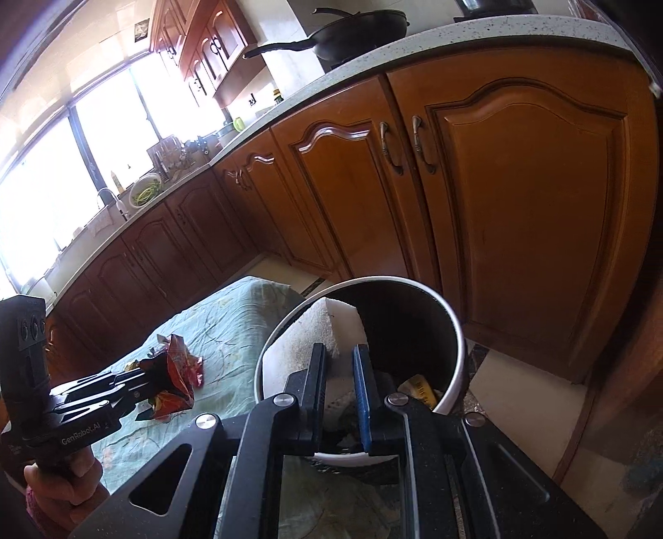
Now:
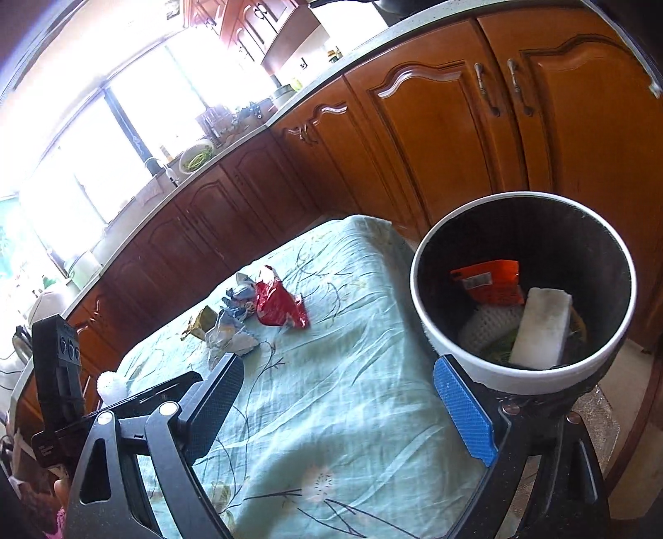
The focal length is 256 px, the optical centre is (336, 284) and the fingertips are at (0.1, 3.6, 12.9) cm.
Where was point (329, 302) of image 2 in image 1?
[217, 368]
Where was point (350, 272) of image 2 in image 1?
[235, 343]
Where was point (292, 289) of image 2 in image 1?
[197, 351]
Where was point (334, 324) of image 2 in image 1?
[217, 387]
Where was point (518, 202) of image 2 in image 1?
[378, 284]
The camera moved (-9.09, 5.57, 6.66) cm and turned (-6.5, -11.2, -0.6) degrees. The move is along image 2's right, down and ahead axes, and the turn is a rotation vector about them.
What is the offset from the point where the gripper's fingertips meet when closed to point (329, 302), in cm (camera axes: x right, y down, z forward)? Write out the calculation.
In image 1: (217, 368)
Lens distortion: too large to triangulate
Depth by eye ≈ 27.7 cm
Right of the camera = (x - centre x) · depth / focal length = (329 - 336) · 27.7 / 256 = -0.8 cm
Down from the camera = (y - centre y) · depth / focal length = (302 - 284) · 27.7 / 256 = 1.9 cm
Offset = (right, down, depth) - fingertips = (-0.8, 1.9, 27.7) - (0.1, 3.6, 12.9) = (-0.9, -1.7, 14.8) cm
Between the fingers? no
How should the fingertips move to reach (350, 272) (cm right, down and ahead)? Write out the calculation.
In image 1: (235, 343)
Lens distortion: too large to triangulate
Depth by eye ≈ 29.3 cm
Right of the camera = (x - centre x) · depth / focal length = (350 - 336) · 29.3 / 256 = 1.6 cm
Down from the camera = (y - centre y) · depth / focal length = (272 - 284) · 29.3 / 256 = -1.4 cm
Offset = (right, down, depth) - fingertips = (1.6, -1.4, 29.3) - (0.1, 3.6, 12.9) = (1.5, -5.0, 16.4) cm
Between the fingers? no
